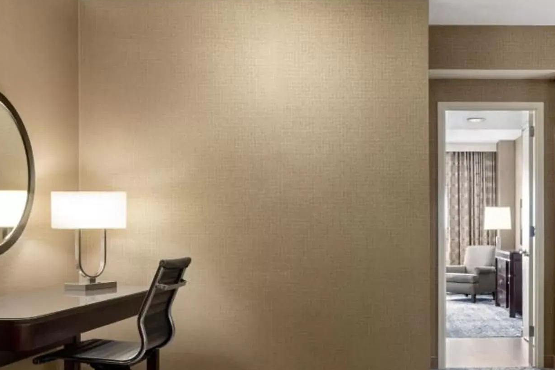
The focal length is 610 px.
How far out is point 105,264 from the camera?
14.4 feet

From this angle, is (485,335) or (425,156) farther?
(485,335)

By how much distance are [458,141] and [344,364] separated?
675 cm

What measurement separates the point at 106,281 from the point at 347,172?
1.71 m

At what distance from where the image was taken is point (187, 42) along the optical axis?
14.6 feet

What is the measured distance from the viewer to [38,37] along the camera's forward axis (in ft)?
13.8

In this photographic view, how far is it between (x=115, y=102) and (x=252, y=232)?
128 centimetres

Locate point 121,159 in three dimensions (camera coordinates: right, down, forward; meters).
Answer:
(-1.00, -0.15, 4.49)

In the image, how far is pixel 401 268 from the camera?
13.3 feet

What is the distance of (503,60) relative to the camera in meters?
4.54

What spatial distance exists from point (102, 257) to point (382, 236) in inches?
74.5

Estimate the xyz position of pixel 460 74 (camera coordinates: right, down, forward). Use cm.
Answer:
(144, -87, 468)

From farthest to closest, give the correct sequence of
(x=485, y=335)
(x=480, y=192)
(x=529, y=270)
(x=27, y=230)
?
(x=480, y=192)
(x=485, y=335)
(x=529, y=270)
(x=27, y=230)

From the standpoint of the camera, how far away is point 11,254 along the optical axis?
150 inches

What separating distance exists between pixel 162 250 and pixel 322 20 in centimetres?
190

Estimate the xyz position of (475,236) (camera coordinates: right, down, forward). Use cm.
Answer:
(352, 90, 1028)

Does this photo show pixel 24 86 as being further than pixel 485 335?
No

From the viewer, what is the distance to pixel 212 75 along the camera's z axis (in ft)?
14.4

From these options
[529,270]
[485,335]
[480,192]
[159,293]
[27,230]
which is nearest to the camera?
[159,293]

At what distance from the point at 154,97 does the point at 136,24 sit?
51 centimetres

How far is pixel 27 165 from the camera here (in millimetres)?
3993

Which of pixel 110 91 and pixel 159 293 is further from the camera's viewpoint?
pixel 110 91

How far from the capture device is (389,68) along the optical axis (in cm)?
415
